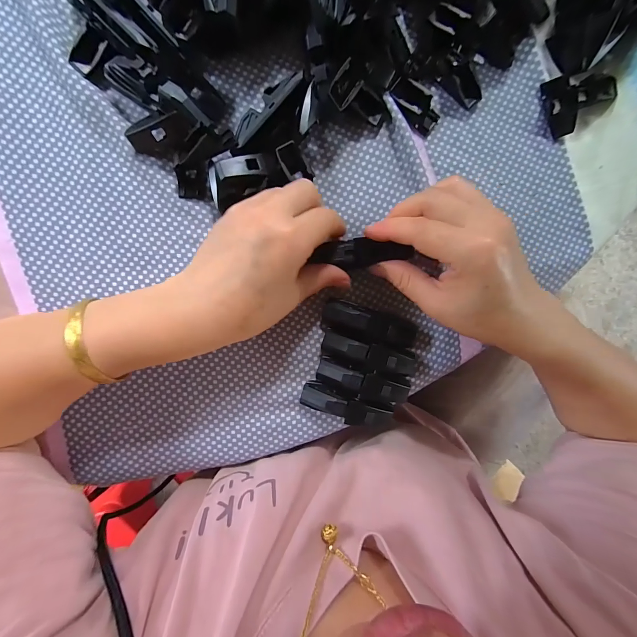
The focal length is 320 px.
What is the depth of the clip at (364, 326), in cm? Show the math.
Edges: (321, 312), (416, 338)
True size ≈ 7.4 cm
Size in the image = sqrt((416 - 321)^2 + (338 - 312)^2) = 98 px
Distance = focal length * true size / size in the image = 320 * 7.4 / 98 = 24.2 cm
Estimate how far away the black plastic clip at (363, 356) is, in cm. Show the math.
Edges: (321, 343), (417, 367)
True size ≈ 7.5 cm
Size in the image = sqrt((417 - 321)^2 + (367 - 343)^2) = 99 px
Distance = focal length * true size / size in the image = 320 * 7.5 / 99 = 24.2 cm
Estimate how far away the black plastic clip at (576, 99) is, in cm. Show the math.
Edges: (540, 95), (617, 95)
True size ≈ 5.9 cm
Size in the image = 617 - 540 = 77 px
Distance = focal length * true size / size in the image = 320 * 5.9 / 77 = 24.5 cm
